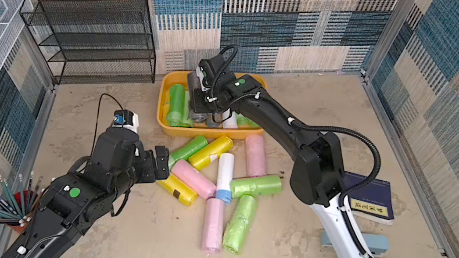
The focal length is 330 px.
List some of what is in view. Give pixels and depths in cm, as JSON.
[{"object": "large yellow bag roll", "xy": [165, 104], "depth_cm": 109.4}, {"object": "pink roll", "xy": [213, 208], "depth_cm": 89.1}, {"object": "black mesh shelf rack", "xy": [90, 30], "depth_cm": 111.3}]
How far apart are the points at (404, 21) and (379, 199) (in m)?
0.567
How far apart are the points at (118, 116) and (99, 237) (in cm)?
41.5
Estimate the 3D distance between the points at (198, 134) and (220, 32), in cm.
36.7
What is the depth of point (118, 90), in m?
1.199
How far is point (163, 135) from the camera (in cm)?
106.0
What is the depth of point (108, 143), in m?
0.518
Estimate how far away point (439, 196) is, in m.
0.926
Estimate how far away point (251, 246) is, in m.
0.854
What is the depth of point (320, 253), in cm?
84.3
